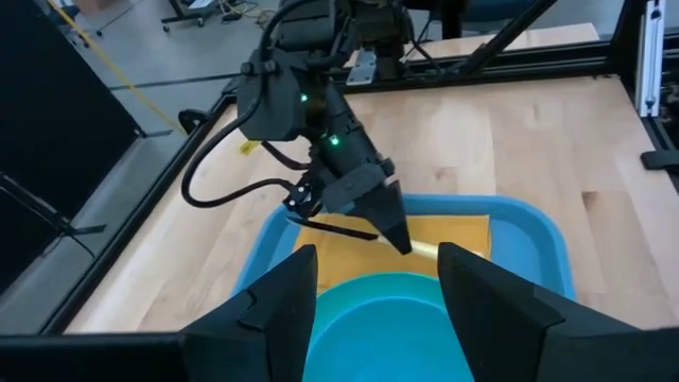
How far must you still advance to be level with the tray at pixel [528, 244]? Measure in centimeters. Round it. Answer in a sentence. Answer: Ignoring sideways offset, the tray at pixel [528, 244] is ahead of the fingertips along the approach axis by 24 cm.
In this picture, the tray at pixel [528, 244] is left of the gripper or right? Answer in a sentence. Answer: The side of the gripper that the tray at pixel [528, 244] is on is the right.
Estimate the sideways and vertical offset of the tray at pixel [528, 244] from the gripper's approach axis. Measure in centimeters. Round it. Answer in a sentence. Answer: Aligning the claw with the tray at pixel [528, 244] in gripper coordinates takes 19 cm right and 13 cm down.
